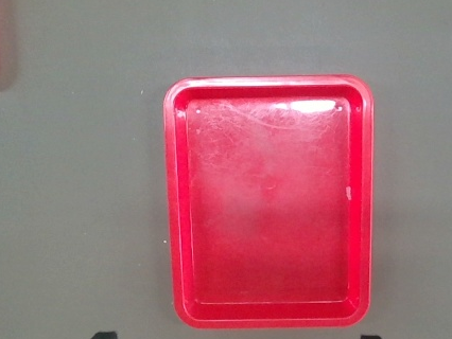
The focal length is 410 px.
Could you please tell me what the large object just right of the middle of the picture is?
It is an empty red rectangular tray.

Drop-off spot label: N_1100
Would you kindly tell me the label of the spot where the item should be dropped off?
The drop-off spot is labelled N_1100.

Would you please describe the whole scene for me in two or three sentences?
An empty red rectangular tray with rounded corners lies on a plain grey-green surface, with a bright reflection near its top right. A blurry pinkish shape is partly visible at the top left edge. Two small dark tips, probably the gripper's, show at the bottom edge.

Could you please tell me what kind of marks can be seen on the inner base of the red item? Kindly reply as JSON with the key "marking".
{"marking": "light scratches and scuffs"}

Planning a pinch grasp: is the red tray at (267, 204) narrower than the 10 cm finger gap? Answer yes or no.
No.

